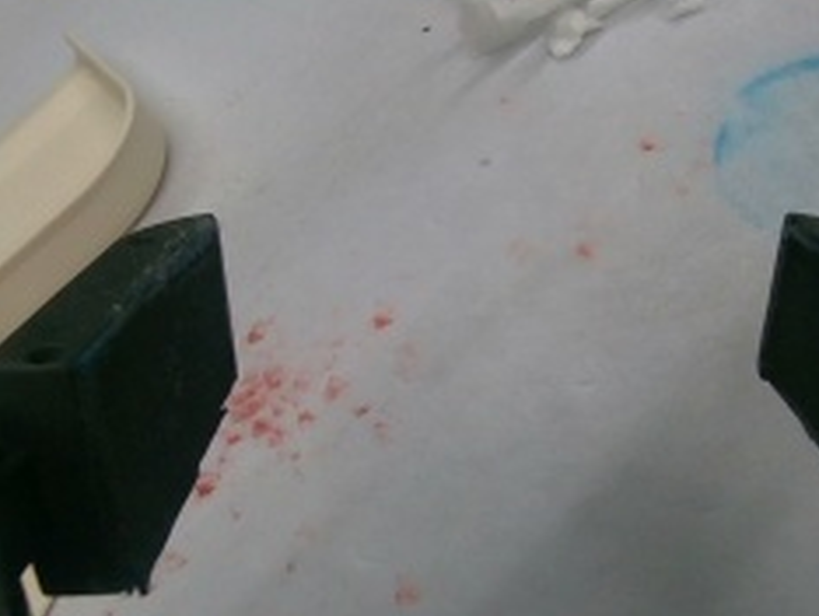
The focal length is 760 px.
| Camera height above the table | 5 inches |
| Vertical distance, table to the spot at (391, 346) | 0 inches |
